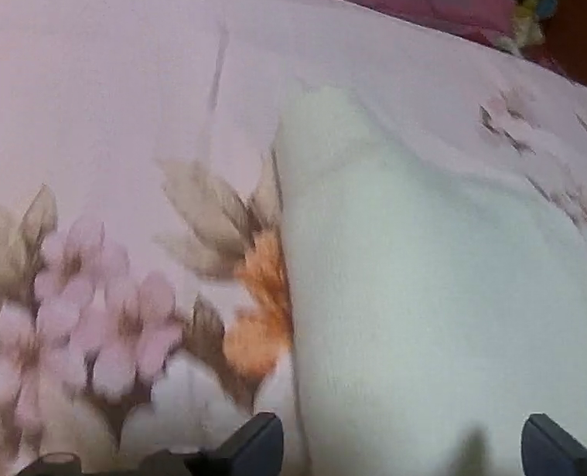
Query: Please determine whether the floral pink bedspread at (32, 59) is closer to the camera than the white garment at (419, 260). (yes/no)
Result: No.
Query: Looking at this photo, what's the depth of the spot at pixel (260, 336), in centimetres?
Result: The depth is 22.5 centimetres.
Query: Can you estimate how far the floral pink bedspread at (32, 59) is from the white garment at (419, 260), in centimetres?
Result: Around 23.1 centimetres, point to point.
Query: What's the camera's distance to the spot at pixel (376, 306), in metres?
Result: Roughly 0.204 metres from the viewpoint.
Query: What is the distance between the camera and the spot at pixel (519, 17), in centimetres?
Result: That's 127.3 centimetres.
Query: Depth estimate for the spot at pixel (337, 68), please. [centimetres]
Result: Estimated at 38.5 centimetres.
